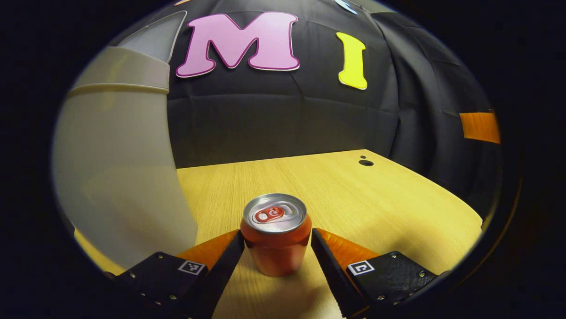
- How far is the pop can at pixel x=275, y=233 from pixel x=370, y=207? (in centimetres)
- Best guess: 26 cm.
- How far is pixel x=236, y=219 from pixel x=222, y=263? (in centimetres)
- Best guess: 18 cm.
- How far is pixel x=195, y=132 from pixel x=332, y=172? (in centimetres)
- Best guess: 43 cm.
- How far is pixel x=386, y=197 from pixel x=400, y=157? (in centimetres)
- Best guess: 54 cm.
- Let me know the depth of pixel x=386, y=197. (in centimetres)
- The depth is 29 cm.
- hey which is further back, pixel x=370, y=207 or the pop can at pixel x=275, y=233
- Farther: pixel x=370, y=207
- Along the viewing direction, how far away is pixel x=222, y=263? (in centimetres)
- Estimated at 8 cm.
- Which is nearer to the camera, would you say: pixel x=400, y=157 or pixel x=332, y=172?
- Should be pixel x=332, y=172.
